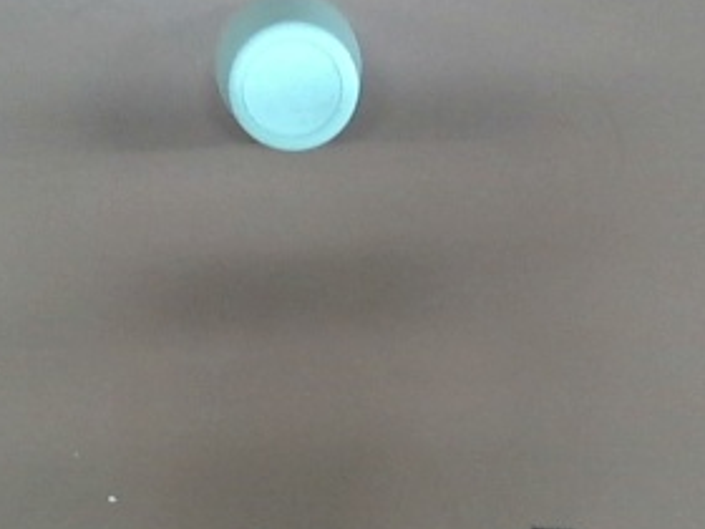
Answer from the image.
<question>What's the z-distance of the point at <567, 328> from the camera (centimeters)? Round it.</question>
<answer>About 55 centimeters.</answer>
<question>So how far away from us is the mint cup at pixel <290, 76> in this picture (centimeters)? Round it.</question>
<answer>It's about 41 centimeters away.</answer>
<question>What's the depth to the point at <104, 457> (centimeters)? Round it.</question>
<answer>Around 55 centimeters.</answer>
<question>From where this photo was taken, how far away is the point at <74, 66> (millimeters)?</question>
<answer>The depth is 481 millimeters.</answer>
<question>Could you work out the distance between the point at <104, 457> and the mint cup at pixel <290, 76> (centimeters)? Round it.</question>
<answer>I'd say 26 centimeters.</answer>
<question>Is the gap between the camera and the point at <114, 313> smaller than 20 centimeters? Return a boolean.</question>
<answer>false</answer>
